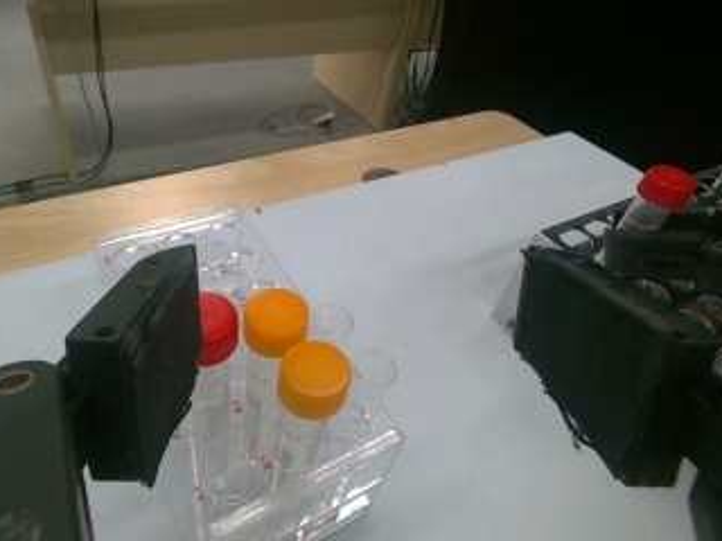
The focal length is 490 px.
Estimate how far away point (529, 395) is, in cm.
28.9
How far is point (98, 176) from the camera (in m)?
1.570
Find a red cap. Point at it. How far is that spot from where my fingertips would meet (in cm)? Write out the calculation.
Where the fingertips would meet: pixel (350, 303), depth ≈ 11.4 cm
Red cap: pixel (666, 185), depth ≈ 22.2 cm
Ahead = object depth − fingertip depth = 22.2 − 11.4 = 10.8 cm
Right of the fingertips ≈ 15.4 cm
Down from the fingertips ≈ -4.6 cm
Total distance = √(ahead² + right² + down²) = √(10.8² + 15.4² + (-4.6)²) = 19.4 cm
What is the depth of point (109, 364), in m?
0.064
